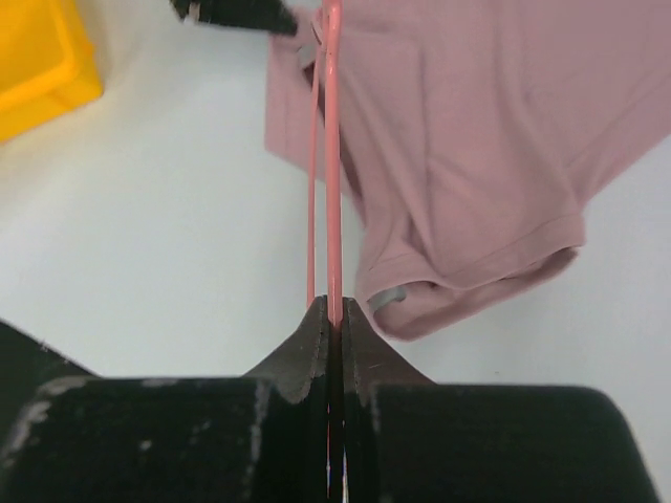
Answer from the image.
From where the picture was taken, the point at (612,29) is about 382 millimeters away.
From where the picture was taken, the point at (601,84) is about 375 millimeters away.
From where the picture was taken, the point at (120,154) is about 424 millimeters away.
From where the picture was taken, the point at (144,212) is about 410 millimeters away.
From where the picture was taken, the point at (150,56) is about 438 millimeters away.
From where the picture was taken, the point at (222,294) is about 387 millimeters away.
